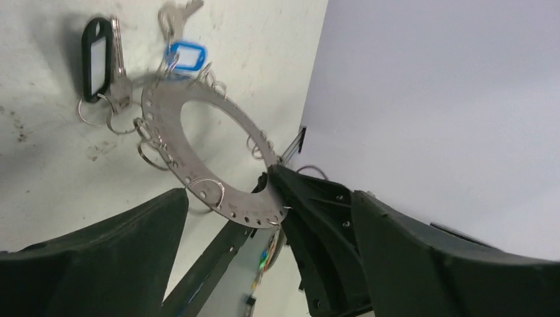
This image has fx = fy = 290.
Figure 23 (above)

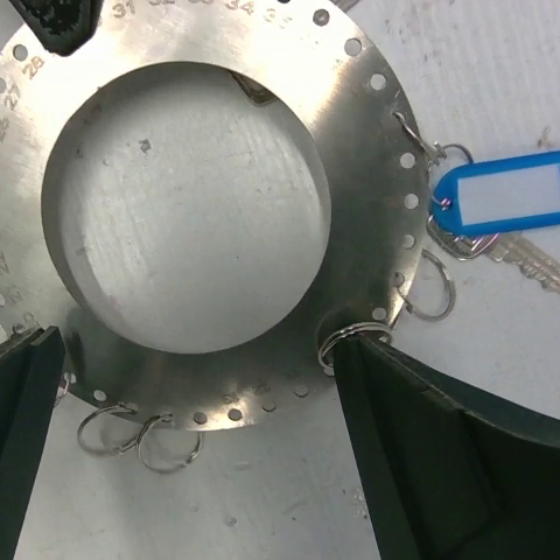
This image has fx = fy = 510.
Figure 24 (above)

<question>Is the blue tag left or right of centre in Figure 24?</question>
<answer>Right.</answer>
